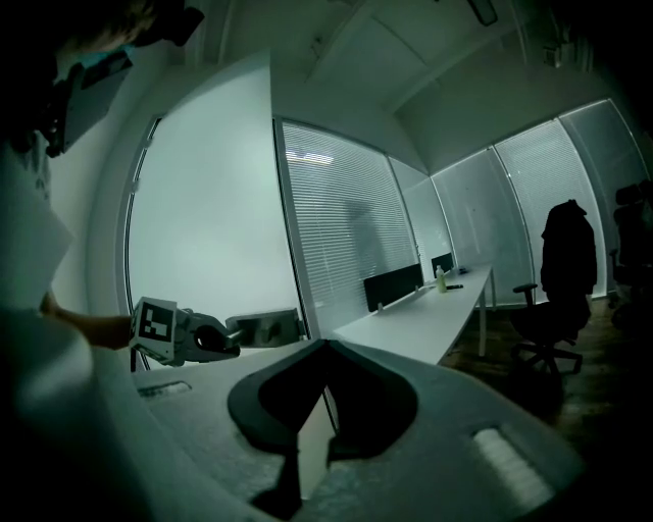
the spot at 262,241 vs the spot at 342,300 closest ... The spot at 262,241
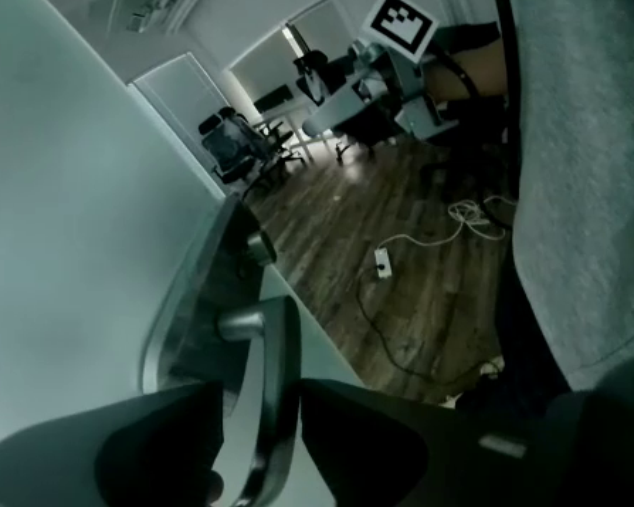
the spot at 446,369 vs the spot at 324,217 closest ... The spot at 446,369
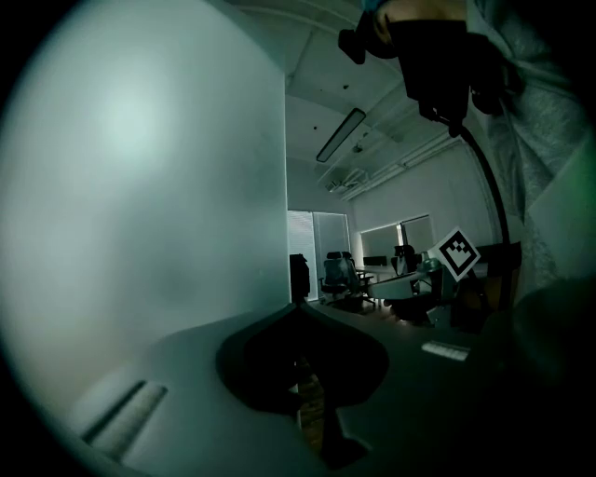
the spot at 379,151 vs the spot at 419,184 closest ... The spot at 419,184
